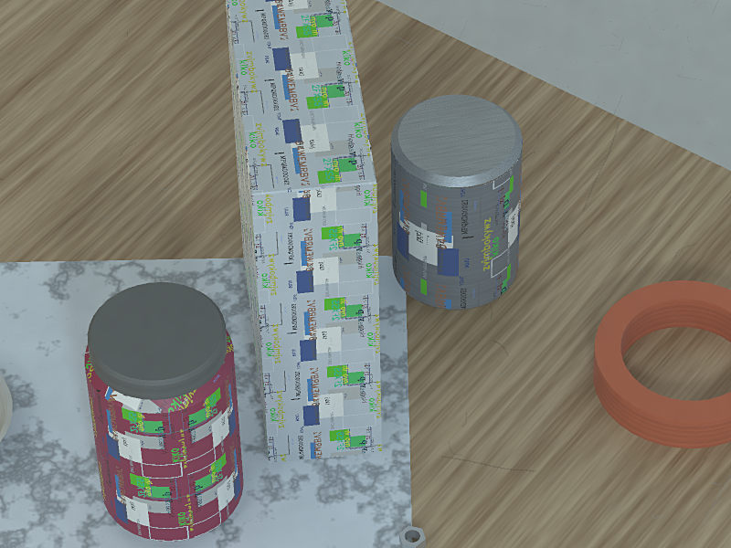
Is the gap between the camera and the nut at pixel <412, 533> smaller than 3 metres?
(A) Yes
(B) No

A

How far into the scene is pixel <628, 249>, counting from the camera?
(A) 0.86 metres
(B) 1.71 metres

B

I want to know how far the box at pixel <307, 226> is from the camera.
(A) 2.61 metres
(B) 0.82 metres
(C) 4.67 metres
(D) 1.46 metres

D

